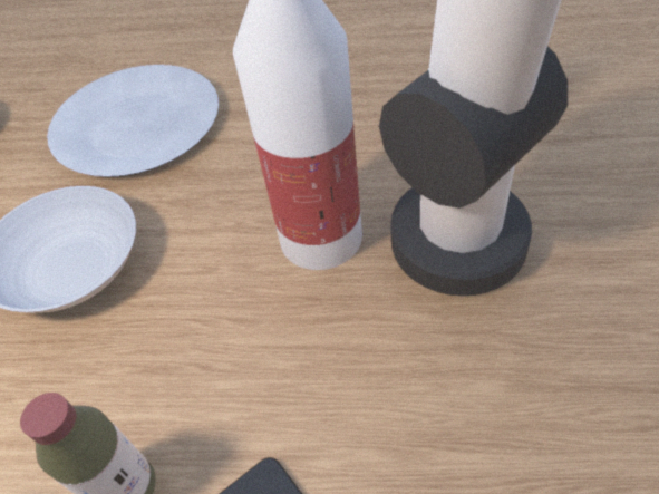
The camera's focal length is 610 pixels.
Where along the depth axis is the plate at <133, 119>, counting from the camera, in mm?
795 mm
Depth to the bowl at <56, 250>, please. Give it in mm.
663 mm
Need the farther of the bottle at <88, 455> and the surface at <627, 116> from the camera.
the surface at <627, 116>
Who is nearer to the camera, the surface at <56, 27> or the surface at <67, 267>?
the surface at <67, 267>
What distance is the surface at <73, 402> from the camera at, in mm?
551 mm
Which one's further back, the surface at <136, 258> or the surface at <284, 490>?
the surface at <136, 258>
